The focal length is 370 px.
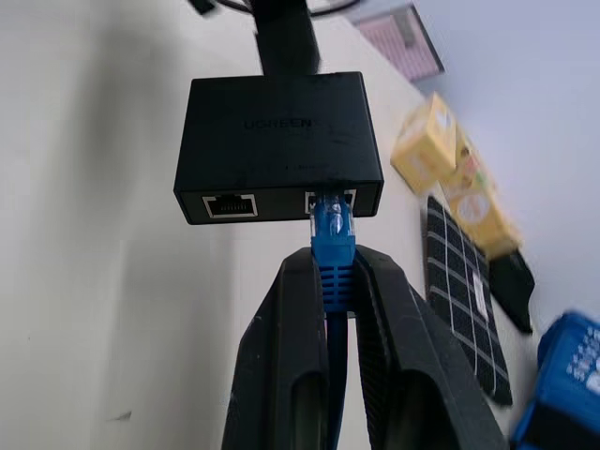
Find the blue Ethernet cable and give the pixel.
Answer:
[333,246]

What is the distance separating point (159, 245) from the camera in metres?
0.188

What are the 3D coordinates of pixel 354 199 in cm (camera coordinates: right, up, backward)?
(1.8, 0.8, -11.1)

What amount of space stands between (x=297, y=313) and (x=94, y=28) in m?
0.246

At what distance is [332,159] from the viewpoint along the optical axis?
4.30 inches

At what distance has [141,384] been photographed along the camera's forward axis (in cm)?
15.1

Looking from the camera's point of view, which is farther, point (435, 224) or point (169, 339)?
point (435, 224)

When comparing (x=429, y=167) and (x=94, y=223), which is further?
(x=429, y=167)

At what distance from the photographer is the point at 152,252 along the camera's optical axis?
0.601 ft

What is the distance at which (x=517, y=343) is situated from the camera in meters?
0.486

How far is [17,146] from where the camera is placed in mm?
162

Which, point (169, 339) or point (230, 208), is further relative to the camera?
point (169, 339)

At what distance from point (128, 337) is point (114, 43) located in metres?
0.187

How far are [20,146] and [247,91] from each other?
0.112 m

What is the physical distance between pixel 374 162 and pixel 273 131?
33 mm

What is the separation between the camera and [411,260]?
374 millimetres

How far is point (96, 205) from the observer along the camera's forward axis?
17.5 cm

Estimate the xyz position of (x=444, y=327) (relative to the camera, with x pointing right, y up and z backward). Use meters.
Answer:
(0.027, -0.019, -0.068)
